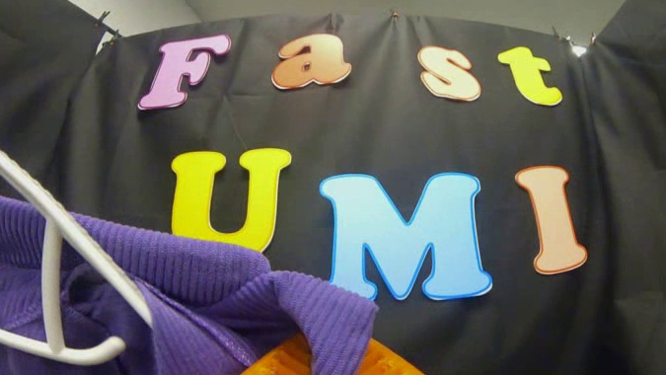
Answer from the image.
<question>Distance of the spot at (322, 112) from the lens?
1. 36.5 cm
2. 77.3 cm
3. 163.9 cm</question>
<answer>2</answer>
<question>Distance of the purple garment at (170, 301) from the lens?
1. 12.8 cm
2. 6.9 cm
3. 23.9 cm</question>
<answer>1</answer>
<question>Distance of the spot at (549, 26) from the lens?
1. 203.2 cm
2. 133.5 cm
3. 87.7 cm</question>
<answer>1</answer>
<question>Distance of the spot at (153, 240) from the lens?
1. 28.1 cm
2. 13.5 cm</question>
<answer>2</answer>
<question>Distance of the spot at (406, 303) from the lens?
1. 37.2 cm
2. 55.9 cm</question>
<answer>2</answer>
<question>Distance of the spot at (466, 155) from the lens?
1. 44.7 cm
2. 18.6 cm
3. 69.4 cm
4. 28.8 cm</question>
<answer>3</answer>
